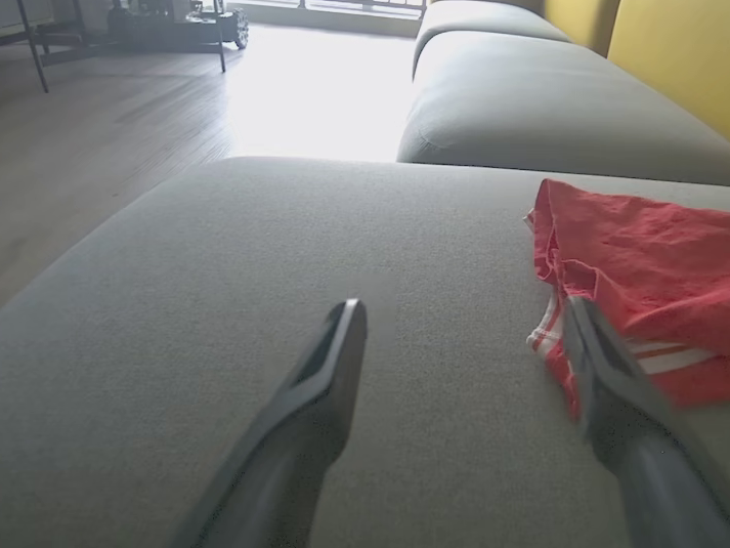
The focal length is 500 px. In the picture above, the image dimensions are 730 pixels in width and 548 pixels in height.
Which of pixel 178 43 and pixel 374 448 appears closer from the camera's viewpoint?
pixel 374 448

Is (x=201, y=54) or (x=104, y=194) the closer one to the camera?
(x=104, y=194)

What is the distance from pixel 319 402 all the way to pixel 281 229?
339mm

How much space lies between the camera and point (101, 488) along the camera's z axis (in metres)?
0.242

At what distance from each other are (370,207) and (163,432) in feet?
0.787

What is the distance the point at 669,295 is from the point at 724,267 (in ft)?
0.170

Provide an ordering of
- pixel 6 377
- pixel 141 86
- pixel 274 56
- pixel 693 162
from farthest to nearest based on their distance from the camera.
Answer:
pixel 274 56 → pixel 141 86 → pixel 693 162 → pixel 6 377

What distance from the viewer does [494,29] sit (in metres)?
1.506

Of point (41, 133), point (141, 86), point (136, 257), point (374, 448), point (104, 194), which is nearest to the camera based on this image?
point (374, 448)

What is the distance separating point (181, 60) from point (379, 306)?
2493mm

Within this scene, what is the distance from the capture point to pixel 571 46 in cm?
122.7

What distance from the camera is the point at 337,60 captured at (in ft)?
8.203

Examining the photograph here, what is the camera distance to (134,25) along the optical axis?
2.518 metres

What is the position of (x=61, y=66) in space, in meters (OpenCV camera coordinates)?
(-1.299, -0.903, 2.307)

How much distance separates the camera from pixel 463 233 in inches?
15.34

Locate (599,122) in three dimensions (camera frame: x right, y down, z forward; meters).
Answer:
(0.360, -0.235, 0.709)

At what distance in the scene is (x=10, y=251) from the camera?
112.8 centimetres

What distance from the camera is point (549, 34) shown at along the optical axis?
1.471 m

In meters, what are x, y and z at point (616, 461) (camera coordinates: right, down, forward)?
(0.039, 0.029, 0.074)

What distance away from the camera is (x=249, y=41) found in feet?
9.269

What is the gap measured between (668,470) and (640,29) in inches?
56.20

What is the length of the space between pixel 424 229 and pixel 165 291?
7.28 inches
